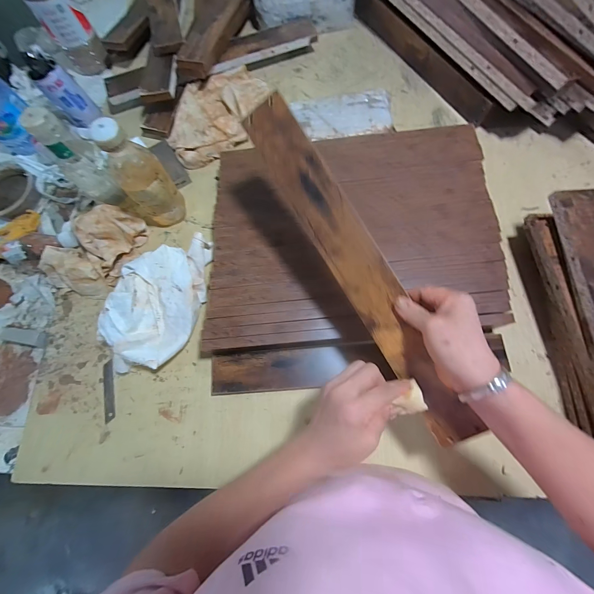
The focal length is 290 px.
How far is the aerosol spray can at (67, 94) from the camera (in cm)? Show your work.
Edges: (26, 51), (90, 123)
Physical size ~ 19.8 cm
Size in the image = sqrt((90 - 26)**2 + (123 - 51)**2) = 96 px
Depth = focal length * physical size / size in the image = 290 * 19.8 / 96 = 59.8 cm
